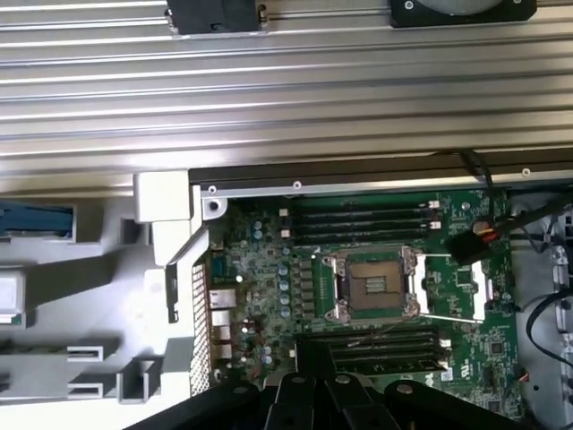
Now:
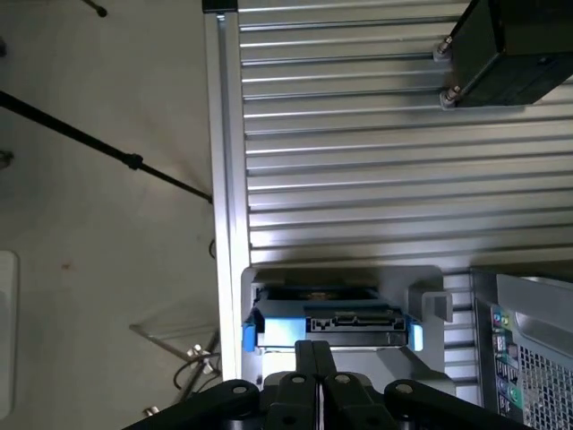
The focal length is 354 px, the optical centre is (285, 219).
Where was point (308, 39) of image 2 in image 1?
out of view
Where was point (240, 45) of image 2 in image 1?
out of view
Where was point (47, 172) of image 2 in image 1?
out of view
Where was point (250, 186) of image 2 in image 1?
out of view
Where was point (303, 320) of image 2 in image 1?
out of view
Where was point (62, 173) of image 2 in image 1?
out of view
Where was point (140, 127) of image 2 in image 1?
hidden
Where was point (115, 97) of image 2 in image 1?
hidden
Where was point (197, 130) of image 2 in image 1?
hidden
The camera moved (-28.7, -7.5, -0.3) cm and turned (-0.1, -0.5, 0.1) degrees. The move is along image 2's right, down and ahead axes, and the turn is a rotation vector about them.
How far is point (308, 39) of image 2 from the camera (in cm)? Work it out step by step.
Same point in image 1: out of view, so can't triangulate
Depth: about 39.0 cm
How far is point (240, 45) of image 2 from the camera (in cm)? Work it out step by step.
Same point in image 1: out of view, so can't triangulate
Depth: about 39.1 cm
